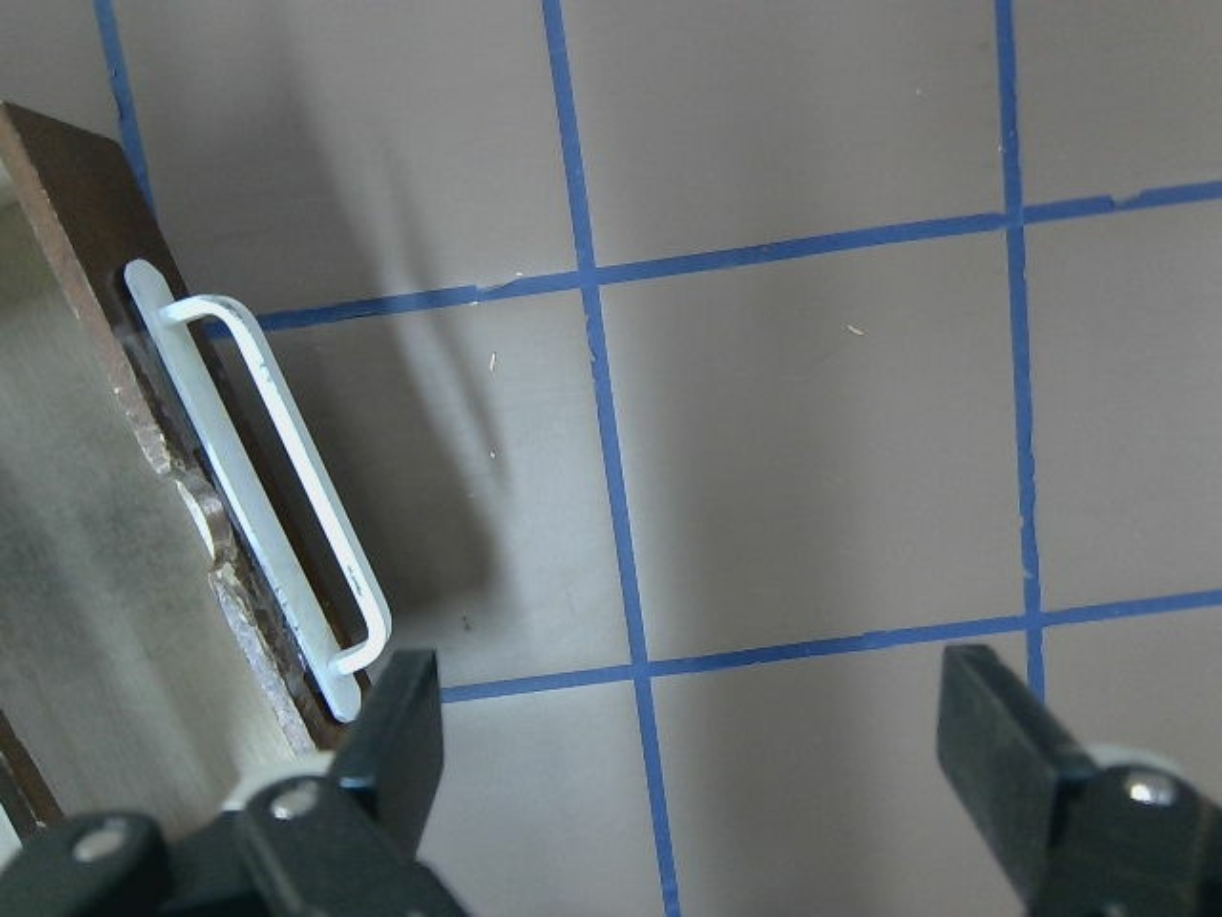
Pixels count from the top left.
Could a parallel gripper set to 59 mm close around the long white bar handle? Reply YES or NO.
YES
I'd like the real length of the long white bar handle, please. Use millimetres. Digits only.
163
